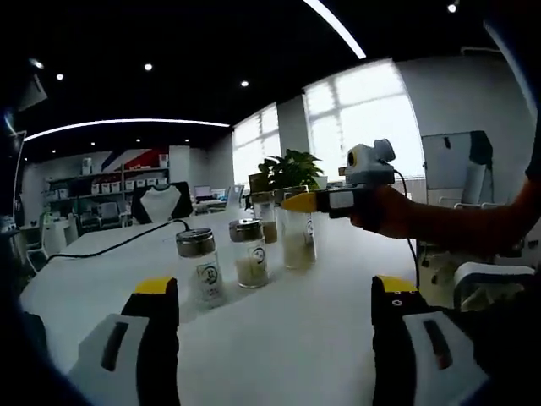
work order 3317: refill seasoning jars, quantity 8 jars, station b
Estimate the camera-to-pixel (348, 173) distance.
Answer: In this image, the depth of pixel (348, 173) is roughly 0.28 metres.
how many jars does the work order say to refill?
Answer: 8 jars
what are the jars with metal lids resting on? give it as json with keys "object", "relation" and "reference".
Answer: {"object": "jars with metal lids", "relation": "on", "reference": "white table"}
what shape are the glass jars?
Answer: cylindrical
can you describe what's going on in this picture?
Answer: someone's arm is holding a gripper device by some glass jars on a white table in an office, with a plant, shelves and bright windows in the background.
